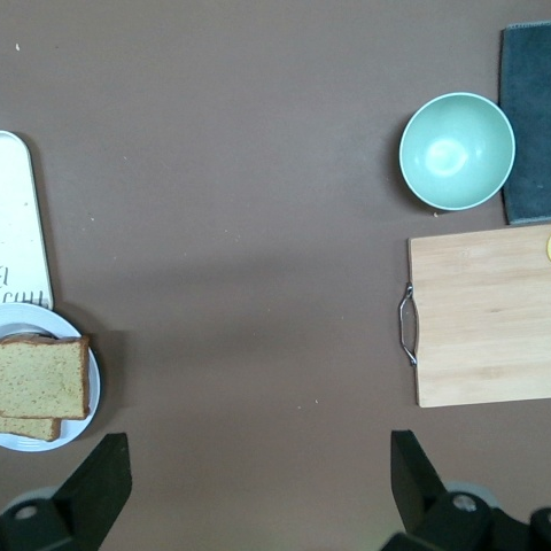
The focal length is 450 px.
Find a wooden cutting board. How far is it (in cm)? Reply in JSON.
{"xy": [509, 320], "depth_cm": 58.9}
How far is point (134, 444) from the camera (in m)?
0.657
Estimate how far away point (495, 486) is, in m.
0.640
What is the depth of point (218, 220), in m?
0.593
